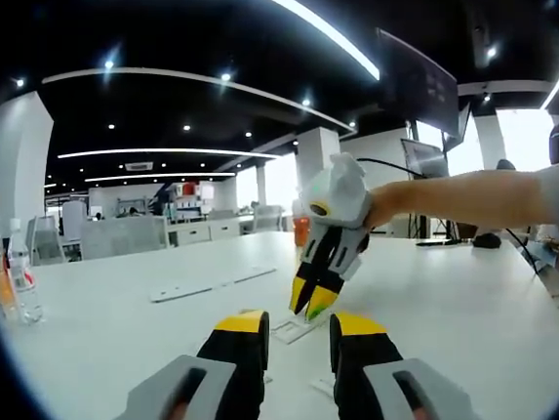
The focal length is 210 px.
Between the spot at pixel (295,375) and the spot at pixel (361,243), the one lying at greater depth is the spot at pixel (361,243).
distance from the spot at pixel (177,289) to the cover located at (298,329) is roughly 27.0 centimeters
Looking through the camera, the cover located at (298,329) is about 21.8 centimeters away.
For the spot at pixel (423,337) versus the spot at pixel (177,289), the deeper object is the spot at pixel (177,289).
